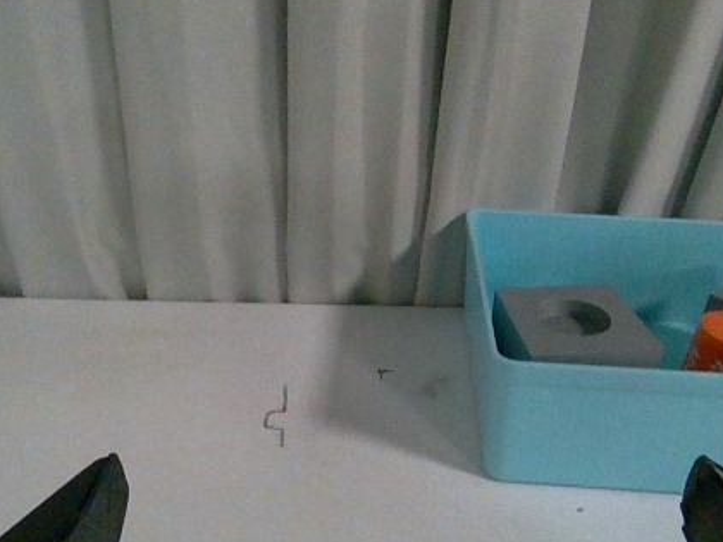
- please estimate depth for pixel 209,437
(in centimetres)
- Depth: 49.2 centimetres.
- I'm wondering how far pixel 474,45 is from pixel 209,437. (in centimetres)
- approx 35.0 centimetres
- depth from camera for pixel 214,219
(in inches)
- Roughly 24.0 inches.
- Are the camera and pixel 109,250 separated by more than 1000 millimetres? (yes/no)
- no
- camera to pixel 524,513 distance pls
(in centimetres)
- It's 44.0 centimetres away.
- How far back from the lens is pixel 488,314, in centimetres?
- 45.7 centimetres or so.
